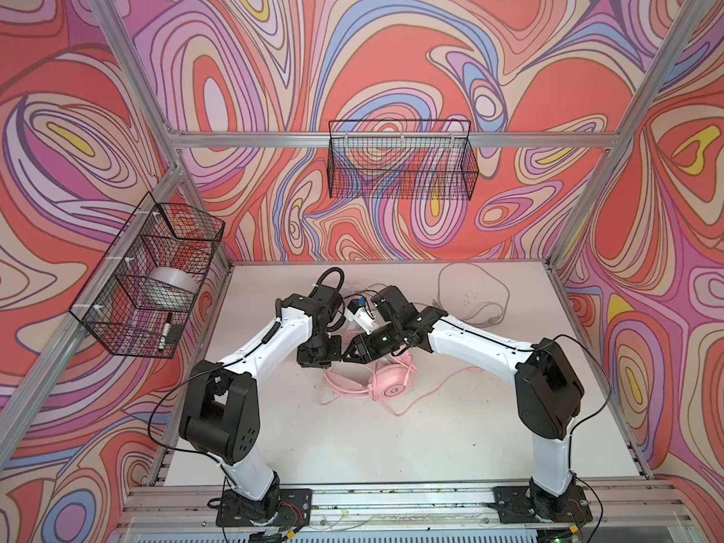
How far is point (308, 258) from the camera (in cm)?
126.7
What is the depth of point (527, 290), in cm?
116.9
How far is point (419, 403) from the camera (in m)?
0.906
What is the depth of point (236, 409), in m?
0.452
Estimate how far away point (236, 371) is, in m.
0.478
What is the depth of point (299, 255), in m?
1.248
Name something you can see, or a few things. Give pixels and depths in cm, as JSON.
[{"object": "grey white headphone cable", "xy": [508, 299], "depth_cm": 114.1}]
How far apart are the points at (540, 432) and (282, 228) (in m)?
0.964
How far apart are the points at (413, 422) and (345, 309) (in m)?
0.343
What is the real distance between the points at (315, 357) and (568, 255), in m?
0.977
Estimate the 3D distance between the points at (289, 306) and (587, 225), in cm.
100.0
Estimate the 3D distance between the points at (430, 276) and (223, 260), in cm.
74.1
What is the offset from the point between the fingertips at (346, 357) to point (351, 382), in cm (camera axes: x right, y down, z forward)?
1.3, 5.2, -3.8
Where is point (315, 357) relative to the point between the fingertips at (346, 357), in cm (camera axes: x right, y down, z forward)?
-6.6, -1.1, -6.7
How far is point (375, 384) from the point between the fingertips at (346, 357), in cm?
10.5
